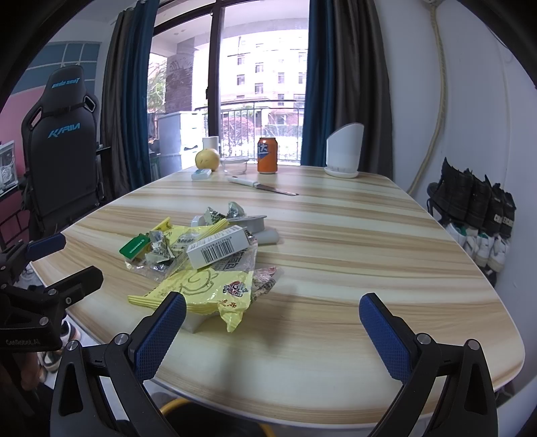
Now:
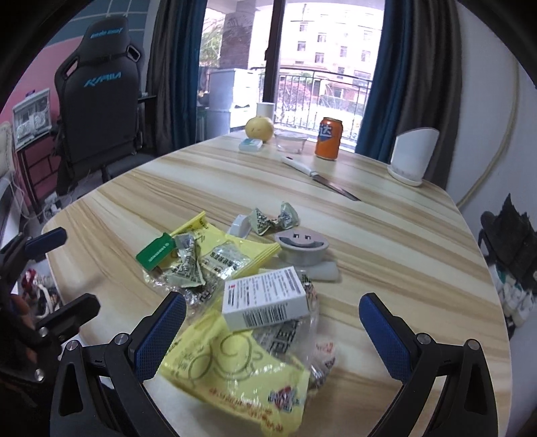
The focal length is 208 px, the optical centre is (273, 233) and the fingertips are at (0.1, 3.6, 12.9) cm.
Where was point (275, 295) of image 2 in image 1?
[222, 235]
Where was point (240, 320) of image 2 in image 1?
[199, 255]
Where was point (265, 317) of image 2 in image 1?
[217, 251]
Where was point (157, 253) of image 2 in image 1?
[136, 247]
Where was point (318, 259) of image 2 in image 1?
[262, 228]
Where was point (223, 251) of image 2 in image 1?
[186, 236]
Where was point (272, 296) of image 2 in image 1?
[220, 236]
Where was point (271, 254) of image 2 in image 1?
[221, 227]
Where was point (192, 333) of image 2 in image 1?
[167, 282]
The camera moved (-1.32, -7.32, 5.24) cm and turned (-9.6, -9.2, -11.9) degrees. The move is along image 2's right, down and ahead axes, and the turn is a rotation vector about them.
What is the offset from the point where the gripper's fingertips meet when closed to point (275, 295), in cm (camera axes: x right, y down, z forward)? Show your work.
Same point in image 1: (222, 235)
Lens distortion: small
Corrected for the turn = (222, 235) rotated by (9.6, 9.2, 11.9) degrees = (260, 193)
Parallax in y = 193 - 295 = -102 px
Pixels from centre = 193 - 233 = -40 px
Depth = (focal length * move down - pixels from centre * move ahead) / parallax = (208 * (-7.32) - (-40) * 5.24) / (-102) = (-1522.56 - (-209.6)) / (-102) = -1312.96 / (-102) = 12.9 cm
Right of the camera = (x - centre x) * depth / focal length = (275 - 273) * 12.9 / 208 = 0.1 cm
Down from the camera = (y - centre y) * depth / focal length = (295 - 233) * 12.9 / 208 = 3.8 cm
Offset = (right, down, depth) - fingertips = (0.1, 3.8, 12.9) - (0.1, 3.6, 12.9) = (0.0, 0.2, 0.0) cm
Between the fingers? yes
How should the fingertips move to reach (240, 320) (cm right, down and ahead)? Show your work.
Same point in image 1: (199, 255)
Lens distortion: small
Corrected for the turn = (199, 255) rotated by (9.6, 9.2, 11.9) degrees = (235, 208)
Parallax in y = 208 - 320 = -112 px
Pixels from centre = 208 - 233 = -25 px
Depth = (focal length * move down - pixels from centre * move ahead) / parallax = (208 * (-7.32) - (-25) * 5.24) / (-112) = (-1522.56 - (-131)) / (-112) = -1391.56 / (-112) = 12.4 cm
Right of the camera: about -2.2 cm
Down from the camera: about 5.6 cm
Offset = (right, down, depth) - fingertips = (-2.2, 5.6, 12.4) - (0.1, 3.6, 12.9) = (-2.3, 2.0, -0.5) cm
Between the fingers? maybe
